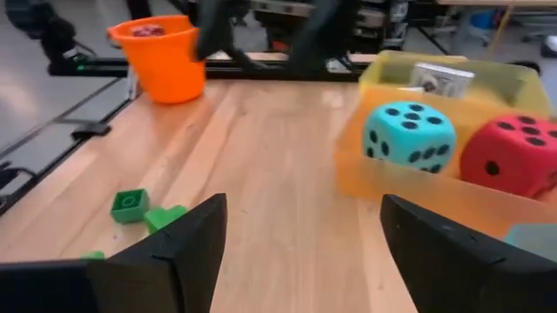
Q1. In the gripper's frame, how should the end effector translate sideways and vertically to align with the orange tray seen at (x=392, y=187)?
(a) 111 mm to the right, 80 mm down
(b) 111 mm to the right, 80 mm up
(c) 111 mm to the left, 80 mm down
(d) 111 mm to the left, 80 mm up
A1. a

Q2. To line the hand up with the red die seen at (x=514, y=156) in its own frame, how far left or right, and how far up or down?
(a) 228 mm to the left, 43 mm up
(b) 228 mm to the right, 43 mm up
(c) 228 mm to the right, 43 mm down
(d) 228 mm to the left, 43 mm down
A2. c

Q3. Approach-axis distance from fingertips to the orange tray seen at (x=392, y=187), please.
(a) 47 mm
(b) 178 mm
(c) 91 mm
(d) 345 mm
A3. b

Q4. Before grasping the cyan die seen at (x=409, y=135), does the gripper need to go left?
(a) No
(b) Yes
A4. a

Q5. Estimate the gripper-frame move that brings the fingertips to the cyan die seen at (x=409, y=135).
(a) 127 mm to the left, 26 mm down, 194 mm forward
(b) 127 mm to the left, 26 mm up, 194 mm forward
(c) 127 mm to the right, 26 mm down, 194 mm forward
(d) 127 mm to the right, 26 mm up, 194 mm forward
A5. c

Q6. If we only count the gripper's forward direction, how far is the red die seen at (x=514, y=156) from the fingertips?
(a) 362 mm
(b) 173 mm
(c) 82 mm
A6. b

